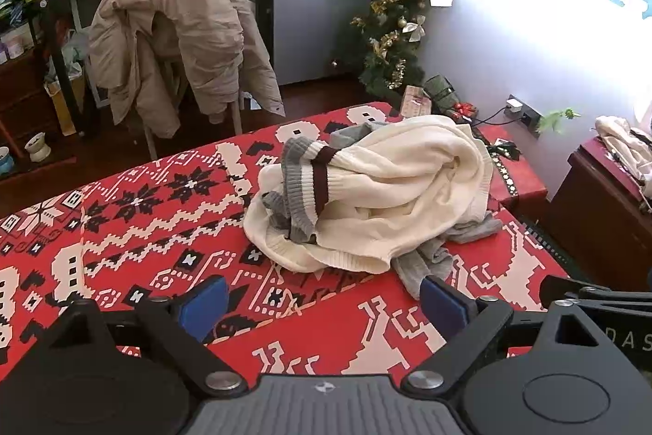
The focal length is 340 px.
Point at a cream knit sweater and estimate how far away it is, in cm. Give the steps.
Location: (416, 177)
Edges: (355, 144), (386, 270)
Size in the image = sqrt((386 - 355)^2 + (270 - 144)^2) = 130 px
Actual size: about 13.9 cm
Distance from the camera = focal length * actual size / size in the image = 340 * 13.9 / 130 = 36.4 cm
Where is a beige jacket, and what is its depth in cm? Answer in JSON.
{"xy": [170, 6], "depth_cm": 74.6}
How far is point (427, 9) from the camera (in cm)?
124.8
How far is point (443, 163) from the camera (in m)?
0.365
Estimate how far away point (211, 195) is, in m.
0.430
